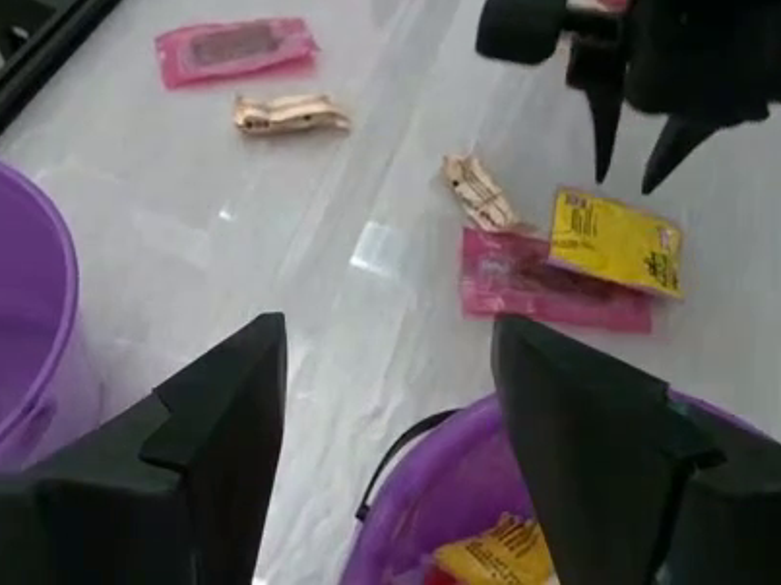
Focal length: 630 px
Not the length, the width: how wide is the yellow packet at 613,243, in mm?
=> 77 millimeters
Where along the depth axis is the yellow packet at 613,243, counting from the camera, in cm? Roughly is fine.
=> 38 centimeters
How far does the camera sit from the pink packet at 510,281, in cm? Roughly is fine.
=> 37 centimeters
